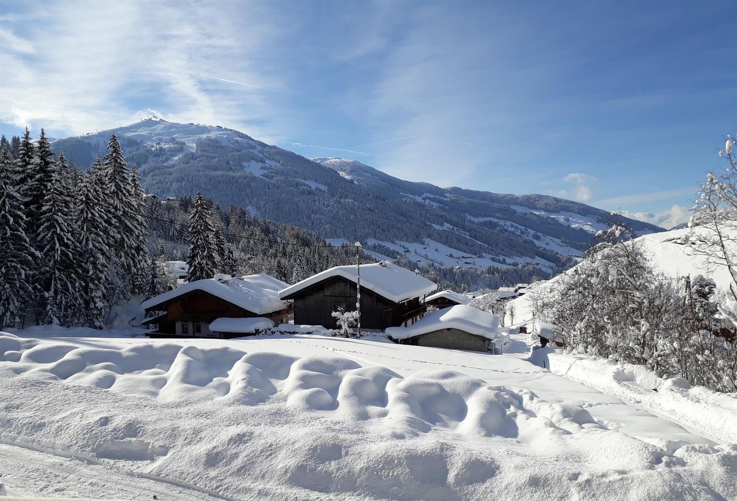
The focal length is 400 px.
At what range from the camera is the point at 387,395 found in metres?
7.33

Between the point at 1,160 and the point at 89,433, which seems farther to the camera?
the point at 1,160

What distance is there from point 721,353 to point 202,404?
45.6ft

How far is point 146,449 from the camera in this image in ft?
16.8

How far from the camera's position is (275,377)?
25.9 ft

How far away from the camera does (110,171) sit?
36.2 metres

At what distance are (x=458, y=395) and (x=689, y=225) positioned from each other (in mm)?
9546

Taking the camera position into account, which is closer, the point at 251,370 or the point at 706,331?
the point at 251,370

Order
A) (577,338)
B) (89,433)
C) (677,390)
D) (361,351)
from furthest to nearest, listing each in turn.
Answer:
(577,338) → (361,351) → (677,390) → (89,433)

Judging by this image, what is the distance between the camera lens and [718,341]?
488 inches

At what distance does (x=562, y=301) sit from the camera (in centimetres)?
2366

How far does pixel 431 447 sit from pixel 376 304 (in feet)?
84.1

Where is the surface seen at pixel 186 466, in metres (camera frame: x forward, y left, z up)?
(4.82, 2.17, -2.58)

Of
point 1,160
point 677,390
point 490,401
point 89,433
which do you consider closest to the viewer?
point 89,433

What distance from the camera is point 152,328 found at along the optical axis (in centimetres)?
3681

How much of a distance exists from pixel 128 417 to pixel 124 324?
36371mm

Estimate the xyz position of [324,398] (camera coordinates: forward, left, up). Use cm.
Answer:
(689, 74, -253)

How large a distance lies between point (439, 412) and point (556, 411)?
6.44 ft

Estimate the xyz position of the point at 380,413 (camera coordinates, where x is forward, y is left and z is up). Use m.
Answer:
(6.61, -0.20, -2.66)

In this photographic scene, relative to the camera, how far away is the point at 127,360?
8.29 m

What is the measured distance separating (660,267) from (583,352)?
1549cm

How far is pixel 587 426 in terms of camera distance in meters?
6.30
